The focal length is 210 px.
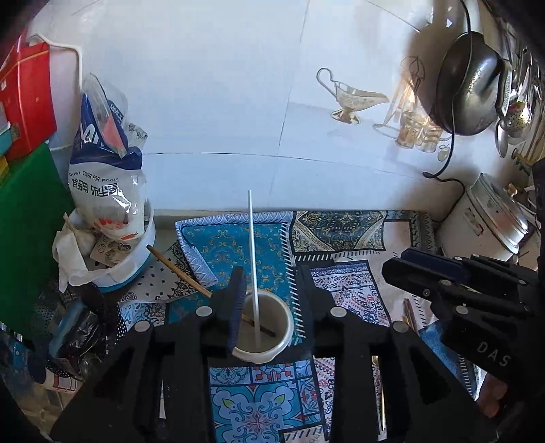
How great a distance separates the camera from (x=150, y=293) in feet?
0.91

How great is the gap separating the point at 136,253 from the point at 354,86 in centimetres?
40.4

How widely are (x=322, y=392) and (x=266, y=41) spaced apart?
505 millimetres

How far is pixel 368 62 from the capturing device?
0.728ft

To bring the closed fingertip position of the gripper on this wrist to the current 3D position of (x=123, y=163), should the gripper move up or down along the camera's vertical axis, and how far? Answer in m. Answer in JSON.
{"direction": "up", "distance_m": 0.099}

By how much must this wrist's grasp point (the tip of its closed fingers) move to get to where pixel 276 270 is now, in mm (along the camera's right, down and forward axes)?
(6, 60, 252)

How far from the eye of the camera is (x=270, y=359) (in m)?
0.20

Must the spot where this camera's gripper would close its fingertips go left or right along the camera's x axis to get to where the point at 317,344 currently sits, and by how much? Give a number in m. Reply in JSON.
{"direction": "right", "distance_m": 0.017}

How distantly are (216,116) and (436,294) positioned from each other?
0.32 metres

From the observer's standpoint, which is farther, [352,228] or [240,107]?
[352,228]

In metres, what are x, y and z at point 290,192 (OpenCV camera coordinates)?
(0.032, -0.052, 0.393)

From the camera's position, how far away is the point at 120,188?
214 mm

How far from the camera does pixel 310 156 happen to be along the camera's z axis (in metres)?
0.34

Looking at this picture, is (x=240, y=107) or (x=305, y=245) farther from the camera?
(x=305, y=245)

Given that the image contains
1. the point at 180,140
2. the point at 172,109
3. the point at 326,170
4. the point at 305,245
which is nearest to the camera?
the point at 172,109

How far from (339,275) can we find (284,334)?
0.700 feet

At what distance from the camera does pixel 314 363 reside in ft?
0.88

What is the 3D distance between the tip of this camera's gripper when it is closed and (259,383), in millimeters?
232

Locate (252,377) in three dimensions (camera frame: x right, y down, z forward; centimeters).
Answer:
(-3.0, 23.1, 24.3)

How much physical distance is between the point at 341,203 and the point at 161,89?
397 mm

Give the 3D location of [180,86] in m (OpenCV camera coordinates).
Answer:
(-0.129, -0.186, 0.227)

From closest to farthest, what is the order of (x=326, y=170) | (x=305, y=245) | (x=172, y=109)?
1. (x=172, y=109)
2. (x=326, y=170)
3. (x=305, y=245)

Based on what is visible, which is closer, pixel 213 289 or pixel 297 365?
pixel 297 365

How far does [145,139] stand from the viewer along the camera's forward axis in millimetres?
219

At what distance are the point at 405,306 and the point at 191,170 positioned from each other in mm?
501

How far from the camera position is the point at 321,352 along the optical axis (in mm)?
67

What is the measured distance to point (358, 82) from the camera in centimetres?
24.7
